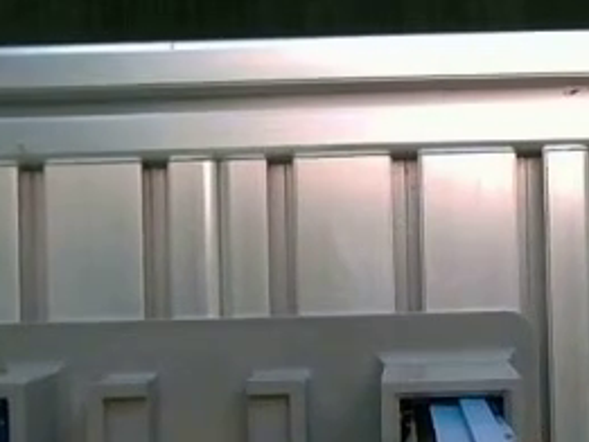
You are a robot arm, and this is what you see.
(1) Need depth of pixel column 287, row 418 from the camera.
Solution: It's about 270 mm away.
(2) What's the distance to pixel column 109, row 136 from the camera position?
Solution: I'd estimate 294 mm.
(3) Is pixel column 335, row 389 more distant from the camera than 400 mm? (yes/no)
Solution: No.
